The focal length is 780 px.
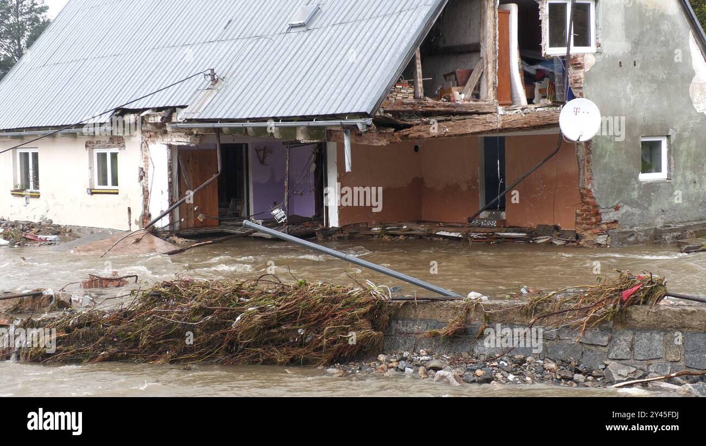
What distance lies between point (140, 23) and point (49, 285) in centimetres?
1086

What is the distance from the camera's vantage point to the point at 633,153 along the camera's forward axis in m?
14.9

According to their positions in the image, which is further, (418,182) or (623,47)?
(418,182)

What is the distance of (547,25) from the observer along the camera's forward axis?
47.3 ft

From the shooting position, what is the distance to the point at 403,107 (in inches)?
536

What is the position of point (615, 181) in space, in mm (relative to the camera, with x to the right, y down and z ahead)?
(4909, -782, 14609)

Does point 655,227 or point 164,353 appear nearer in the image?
point 164,353

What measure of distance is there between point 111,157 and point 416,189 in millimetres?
7097

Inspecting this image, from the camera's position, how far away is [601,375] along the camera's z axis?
7957mm

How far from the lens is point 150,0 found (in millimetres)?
21984

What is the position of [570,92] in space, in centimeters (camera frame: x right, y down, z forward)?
(404, -242, 1450)

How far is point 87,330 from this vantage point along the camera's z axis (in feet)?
30.3

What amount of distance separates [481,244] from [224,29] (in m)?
8.11

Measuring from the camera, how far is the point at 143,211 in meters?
17.2

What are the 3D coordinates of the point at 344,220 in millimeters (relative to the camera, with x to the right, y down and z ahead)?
(-192, -58, 16703)

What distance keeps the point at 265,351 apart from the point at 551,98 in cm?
891

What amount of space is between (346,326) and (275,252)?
699cm

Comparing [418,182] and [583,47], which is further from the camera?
[418,182]

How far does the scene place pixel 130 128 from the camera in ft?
56.6

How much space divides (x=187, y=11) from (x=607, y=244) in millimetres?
12293

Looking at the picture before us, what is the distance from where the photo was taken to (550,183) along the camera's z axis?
607 inches
